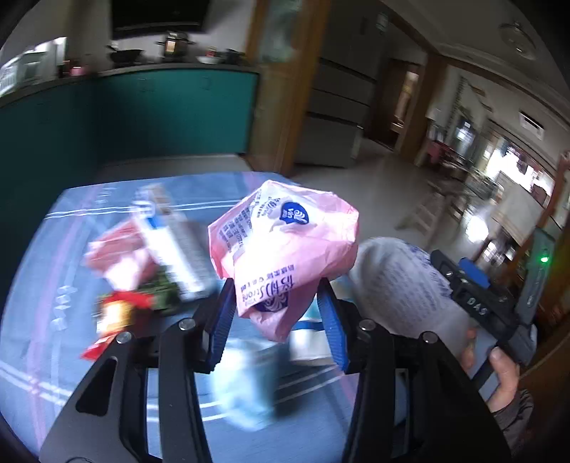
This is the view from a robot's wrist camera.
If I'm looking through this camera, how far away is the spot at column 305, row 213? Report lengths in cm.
about 11.3 cm
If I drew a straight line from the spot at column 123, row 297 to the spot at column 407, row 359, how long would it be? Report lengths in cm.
about 24.5 cm
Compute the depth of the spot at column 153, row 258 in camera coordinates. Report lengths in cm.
about 22.4 cm
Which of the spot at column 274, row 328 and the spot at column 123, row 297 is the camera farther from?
the spot at column 123, row 297
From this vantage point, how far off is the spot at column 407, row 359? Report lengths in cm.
about 6.0 cm
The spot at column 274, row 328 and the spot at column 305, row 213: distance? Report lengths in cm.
about 6.4 cm
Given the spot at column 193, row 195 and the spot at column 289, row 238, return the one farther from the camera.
the spot at column 193, row 195
